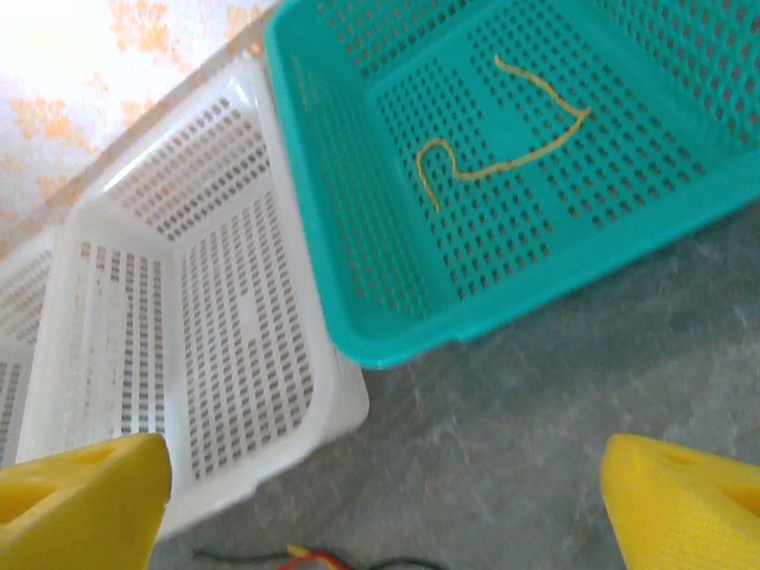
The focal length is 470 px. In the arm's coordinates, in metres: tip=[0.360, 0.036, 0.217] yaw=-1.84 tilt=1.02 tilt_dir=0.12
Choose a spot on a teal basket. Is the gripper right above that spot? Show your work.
Teal basket: pixel (375, 77)
Going straight down, the gripper lands at: (581, 487)
Gap right in the image ≈ -0.121 m
Gap up in the image ≈ 0.363 m
Image right, in the arm's axes = (cos(yaw), sin(yaw)) = (cos(-1.84), sin(-1.84)) = (-0.266, -0.964)
Image up, in the arm's axes = (-sin(yaw), cos(yaw)) = (0.964, -0.266)
Move = gap right × image right + gap up × image up = -0.121 × (-0.266, -0.964) + 0.363 × (0.964, -0.266) = (0.382, 0.020) m
Target = tip + move = (0.360, 0.036) + (0.382, 0.020) = (0.742, 0.056) m
Length of the move = √(0.382² + 0.020²) = 0.383 m
Lined up (within 0.02 m)? 0.383 ≥ 0.02, so no
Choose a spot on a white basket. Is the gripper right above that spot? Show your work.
White basket: pixel (183, 331)
Going straight down, the gripper lands at: (581, 487)
Gap right in the image ≈ -0.348 m
Gap up in the image ≈ 0.147 m
Image right, in the arm's axes = (cos(yaw), sin(yaw)) = (cos(-1.84), sin(-1.84)) = (-0.266, -0.964)
Image up, in the arm's axes = (-sin(yaw), cos(yaw)) = (0.964, -0.266)
Move = gap right × image right + gap up × image up = -0.348 × (-0.266, -0.964) + 0.147 × (0.964, -0.266) = (0.234, 0.296) m
Target = tip + move = (0.360, 0.036) + (0.234, 0.296) = (0.594, 0.332) m
Length of the move = √(0.234² + 0.296²) = 0.377 m
Lined up (within 0.02 m)? 0.377 ≥ 0.02, so no
